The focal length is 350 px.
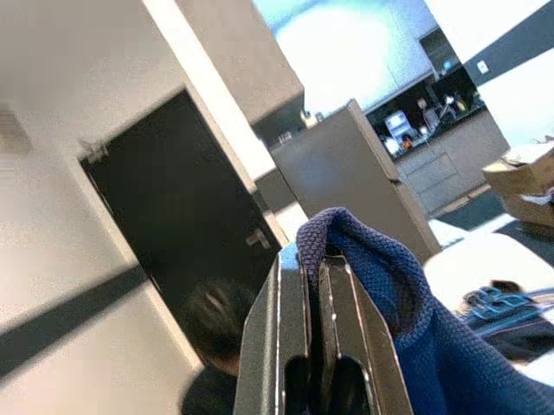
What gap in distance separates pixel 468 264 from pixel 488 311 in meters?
0.164

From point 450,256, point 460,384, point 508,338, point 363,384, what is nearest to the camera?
point 363,384

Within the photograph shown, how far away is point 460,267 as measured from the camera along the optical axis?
0.922 metres

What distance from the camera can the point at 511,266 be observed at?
0.879 metres

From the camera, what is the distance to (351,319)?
0.070 metres

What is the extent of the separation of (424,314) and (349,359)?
0.037 metres

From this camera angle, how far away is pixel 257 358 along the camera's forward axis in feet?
0.217

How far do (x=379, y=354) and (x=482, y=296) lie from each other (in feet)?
3.064

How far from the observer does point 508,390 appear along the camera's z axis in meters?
0.089

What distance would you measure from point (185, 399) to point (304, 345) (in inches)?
37.79

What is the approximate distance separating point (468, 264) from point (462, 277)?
0.127 ft

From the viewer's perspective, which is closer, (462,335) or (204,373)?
(462,335)

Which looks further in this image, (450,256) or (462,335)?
(450,256)

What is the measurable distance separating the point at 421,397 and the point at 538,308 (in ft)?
2.769

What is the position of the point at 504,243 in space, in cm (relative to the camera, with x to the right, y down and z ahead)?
(58.6, 8.9, 90.0)

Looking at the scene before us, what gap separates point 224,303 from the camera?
0.755m

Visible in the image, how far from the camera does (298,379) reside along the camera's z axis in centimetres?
6.5

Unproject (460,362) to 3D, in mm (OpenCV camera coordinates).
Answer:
(48, 40, 91)

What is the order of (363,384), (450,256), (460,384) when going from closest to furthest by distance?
(363,384), (460,384), (450,256)

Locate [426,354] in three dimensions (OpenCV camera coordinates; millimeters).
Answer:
(39, 38, 90)

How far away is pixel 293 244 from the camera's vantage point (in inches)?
3.64

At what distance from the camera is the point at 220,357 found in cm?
72.9

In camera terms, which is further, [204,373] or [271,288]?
[204,373]
